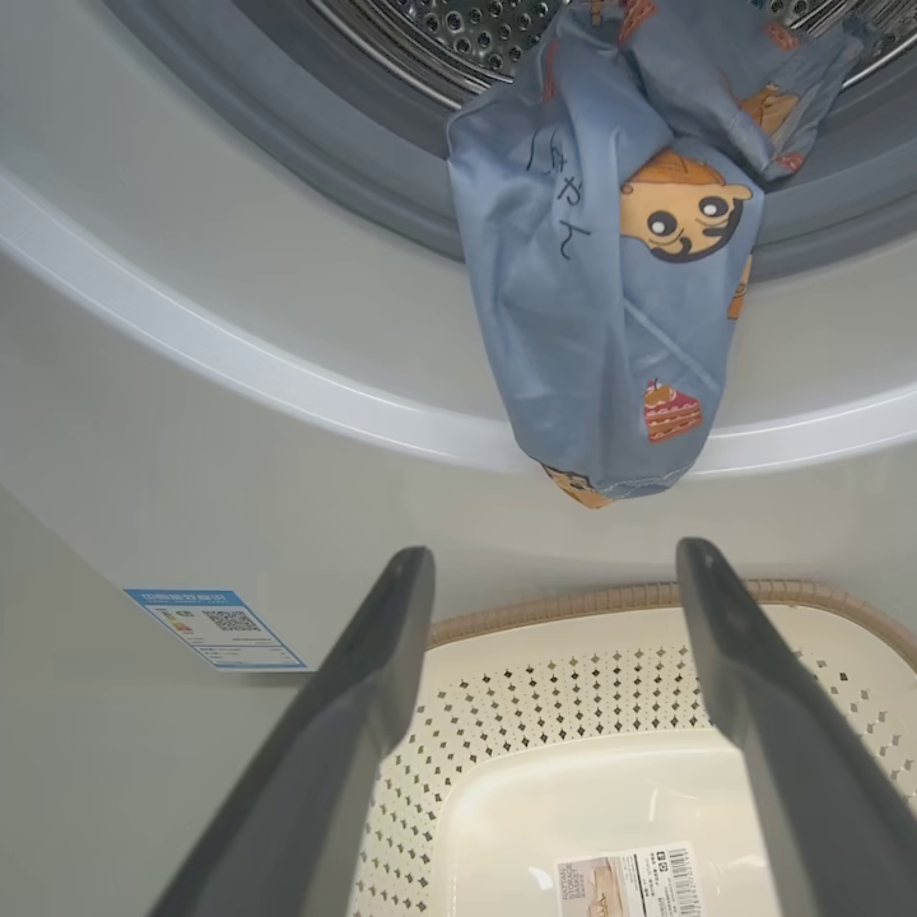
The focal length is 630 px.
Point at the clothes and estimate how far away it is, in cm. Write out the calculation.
Pixel: (605, 296)
Endpoints: (448, 146), (749, 273)
Apparent size = √((749 − 448)² + (273 − 146)²) = 327 px
True size ≈ 10.2 cm
Distance = focal length × true size ÷ apparent size = 630 × 10.2 ÷ 327 = 19.7 cm
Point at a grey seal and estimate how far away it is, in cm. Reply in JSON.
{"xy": [329, 164], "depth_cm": 19.3}
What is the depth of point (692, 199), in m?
0.188
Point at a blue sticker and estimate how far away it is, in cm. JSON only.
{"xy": [210, 625], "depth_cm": 38.8}
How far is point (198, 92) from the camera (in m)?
0.180
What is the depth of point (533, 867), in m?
0.347
